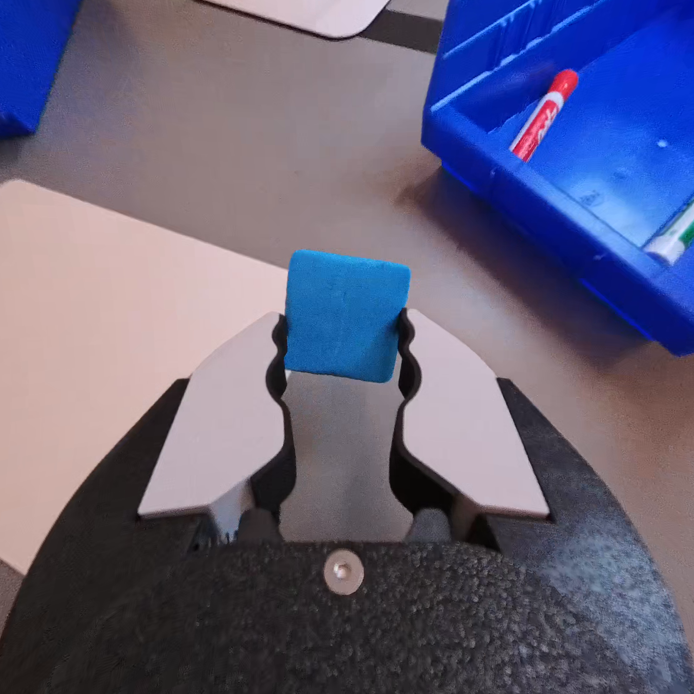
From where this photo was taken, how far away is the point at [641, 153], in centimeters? 24.6 centimeters
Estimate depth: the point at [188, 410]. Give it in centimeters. 8.2 centimeters
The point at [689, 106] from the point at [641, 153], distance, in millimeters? 62 millimeters
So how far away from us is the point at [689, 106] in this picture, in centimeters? 25.5 centimeters
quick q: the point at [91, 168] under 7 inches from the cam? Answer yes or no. No
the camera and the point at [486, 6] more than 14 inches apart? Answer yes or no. No
